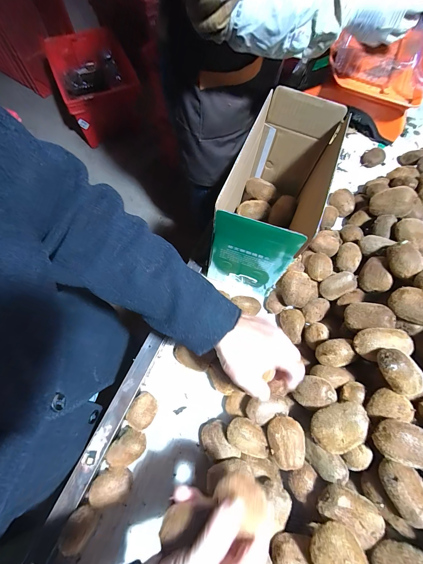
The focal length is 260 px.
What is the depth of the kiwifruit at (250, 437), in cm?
38.9
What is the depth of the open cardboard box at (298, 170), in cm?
46.6
